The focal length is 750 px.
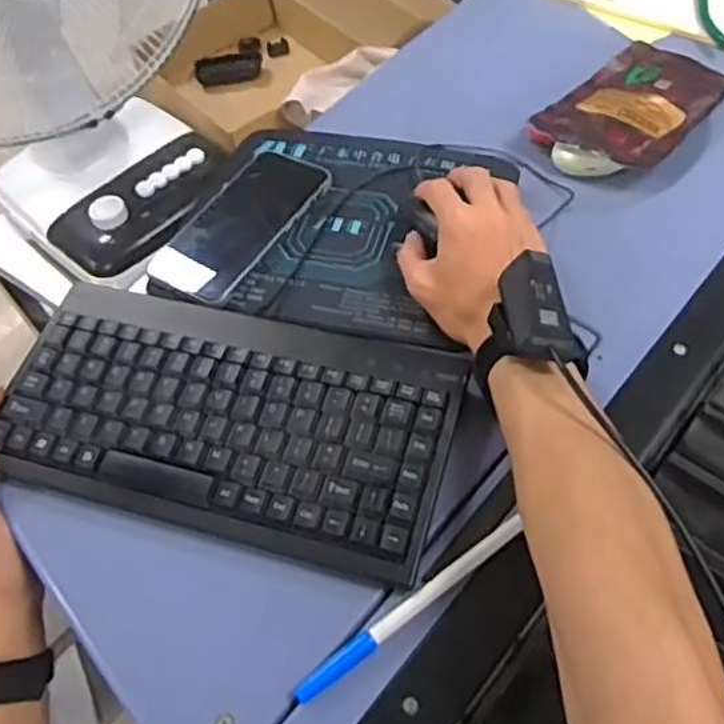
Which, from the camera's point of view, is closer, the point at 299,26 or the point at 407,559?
the point at 407,559

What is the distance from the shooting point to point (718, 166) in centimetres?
59.1

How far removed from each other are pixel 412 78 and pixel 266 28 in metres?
0.717

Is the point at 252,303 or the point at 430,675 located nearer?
the point at 430,675

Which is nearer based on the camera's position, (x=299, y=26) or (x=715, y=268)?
(x=715, y=268)

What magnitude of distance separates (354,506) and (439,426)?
0.229ft

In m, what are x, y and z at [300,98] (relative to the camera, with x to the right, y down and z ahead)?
(-0.081, -0.350, 0.969)

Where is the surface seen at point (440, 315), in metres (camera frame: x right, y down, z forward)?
(0.053, -0.032, 0.504)

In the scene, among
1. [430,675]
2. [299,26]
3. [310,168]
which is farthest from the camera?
[299,26]

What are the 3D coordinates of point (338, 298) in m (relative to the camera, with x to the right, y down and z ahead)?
(-0.018, -0.047, 0.547)

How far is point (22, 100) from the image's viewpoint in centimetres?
85.4

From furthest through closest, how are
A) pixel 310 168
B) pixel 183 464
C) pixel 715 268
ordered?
pixel 310 168 → pixel 715 268 → pixel 183 464

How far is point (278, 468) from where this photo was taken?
0.449 m

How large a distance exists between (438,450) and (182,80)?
92.4 centimetres

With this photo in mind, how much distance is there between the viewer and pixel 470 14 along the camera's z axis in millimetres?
723

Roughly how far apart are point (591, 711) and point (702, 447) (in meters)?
0.234

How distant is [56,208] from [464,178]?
27.35 inches

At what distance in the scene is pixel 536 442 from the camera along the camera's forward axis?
0.377 m

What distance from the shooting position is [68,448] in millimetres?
472

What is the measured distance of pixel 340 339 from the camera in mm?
498

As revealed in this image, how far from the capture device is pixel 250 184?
24.18 inches

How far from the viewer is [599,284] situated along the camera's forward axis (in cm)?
53.5

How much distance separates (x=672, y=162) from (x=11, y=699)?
0.612m
